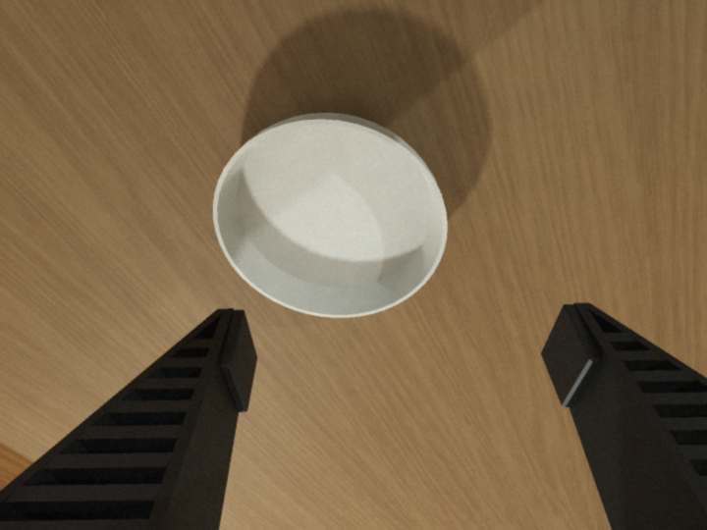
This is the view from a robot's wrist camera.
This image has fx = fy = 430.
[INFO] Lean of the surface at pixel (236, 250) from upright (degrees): 8°
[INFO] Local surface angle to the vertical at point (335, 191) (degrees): 90°
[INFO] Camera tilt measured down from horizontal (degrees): 52°
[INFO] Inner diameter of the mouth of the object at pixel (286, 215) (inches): 3.1 inches
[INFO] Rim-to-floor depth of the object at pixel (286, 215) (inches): 0.5 inches
